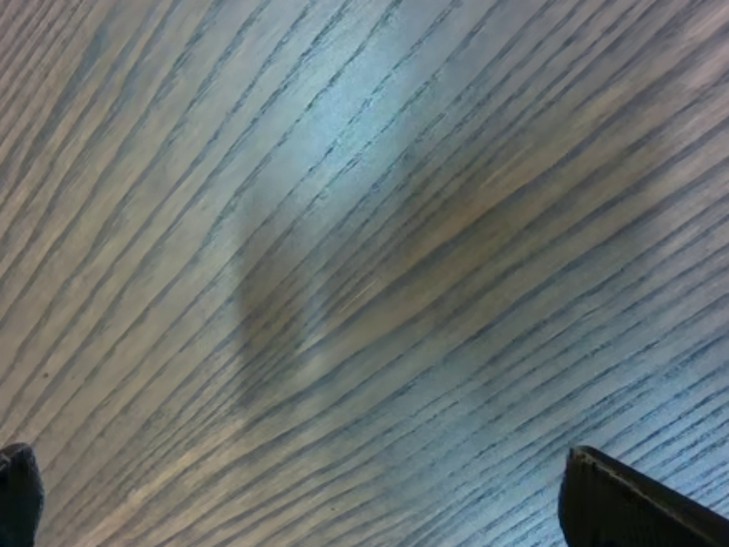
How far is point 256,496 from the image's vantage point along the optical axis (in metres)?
0.193

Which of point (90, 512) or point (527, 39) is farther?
point (90, 512)

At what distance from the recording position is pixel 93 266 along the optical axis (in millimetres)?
182

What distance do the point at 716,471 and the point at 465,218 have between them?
0.106 meters

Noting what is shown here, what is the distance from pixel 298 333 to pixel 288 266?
0.023m

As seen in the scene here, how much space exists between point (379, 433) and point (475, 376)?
0.037 meters

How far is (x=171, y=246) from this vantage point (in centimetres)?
17.7

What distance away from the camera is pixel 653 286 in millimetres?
164

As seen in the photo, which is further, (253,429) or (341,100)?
(253,429)

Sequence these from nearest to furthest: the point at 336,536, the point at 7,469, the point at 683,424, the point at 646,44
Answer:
the point at 7,469, the point at 646,44, the point at 683,424, the point at 336,536

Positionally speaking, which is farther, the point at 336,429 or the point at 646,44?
the point at 336,429

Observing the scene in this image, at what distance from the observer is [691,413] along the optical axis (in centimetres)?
17.0

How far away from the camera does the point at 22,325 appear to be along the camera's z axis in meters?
0.191

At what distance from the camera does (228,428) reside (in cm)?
18.9

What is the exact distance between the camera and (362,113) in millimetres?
162

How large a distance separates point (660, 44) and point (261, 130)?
111mm

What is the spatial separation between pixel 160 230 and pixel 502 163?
111mm

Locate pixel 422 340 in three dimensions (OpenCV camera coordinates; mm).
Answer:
(18, 21, 174)

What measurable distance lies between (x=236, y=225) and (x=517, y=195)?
86 millimetres

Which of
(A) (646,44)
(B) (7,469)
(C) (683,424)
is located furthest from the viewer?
(C) (683,424)

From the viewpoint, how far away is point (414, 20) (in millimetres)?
155

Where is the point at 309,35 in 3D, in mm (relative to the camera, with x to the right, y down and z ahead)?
(-16, -70, 159)

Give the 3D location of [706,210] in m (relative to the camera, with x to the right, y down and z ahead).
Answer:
(0.092, -0.017, 0.158)
